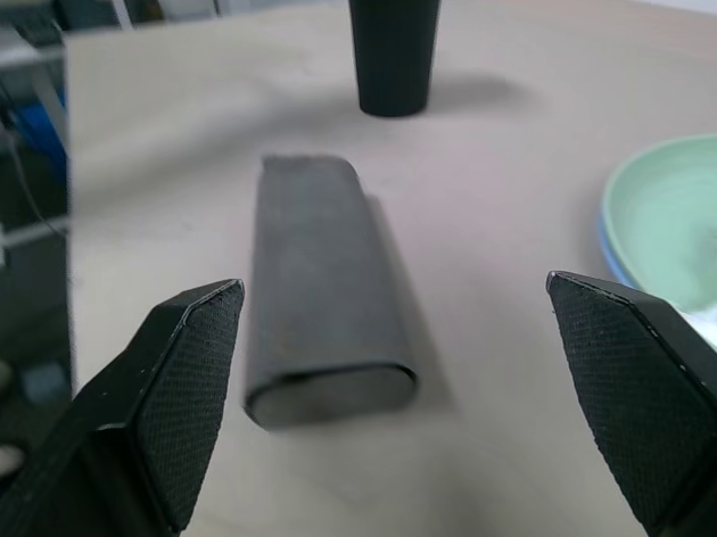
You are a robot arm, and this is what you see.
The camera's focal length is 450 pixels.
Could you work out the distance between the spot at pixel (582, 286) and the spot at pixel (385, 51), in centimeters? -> Around 30.4 cm, point to point.
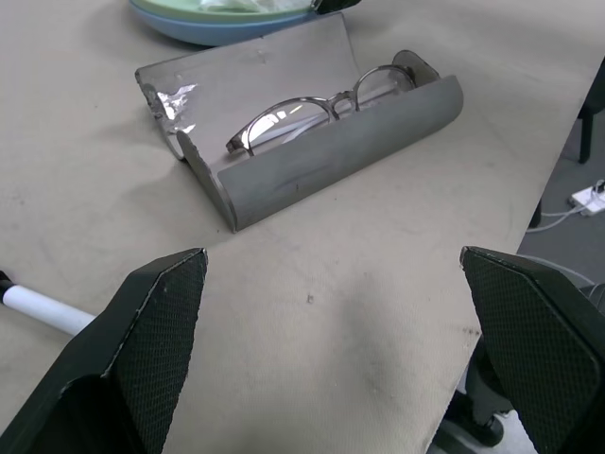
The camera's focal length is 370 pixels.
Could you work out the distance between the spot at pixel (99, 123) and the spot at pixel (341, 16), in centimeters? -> Around 19.5 cm, point to point.
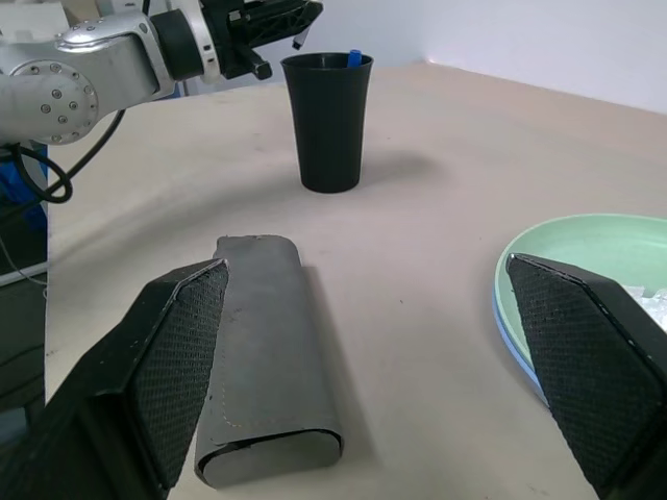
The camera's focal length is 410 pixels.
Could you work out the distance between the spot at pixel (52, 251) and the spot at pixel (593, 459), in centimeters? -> Around 38.2 cm, point to point.
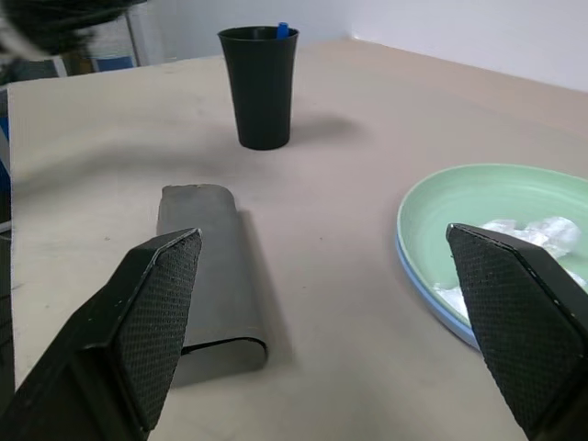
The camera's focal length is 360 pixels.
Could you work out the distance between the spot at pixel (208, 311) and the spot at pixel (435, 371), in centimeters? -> Around 12.3 cm, point to point.
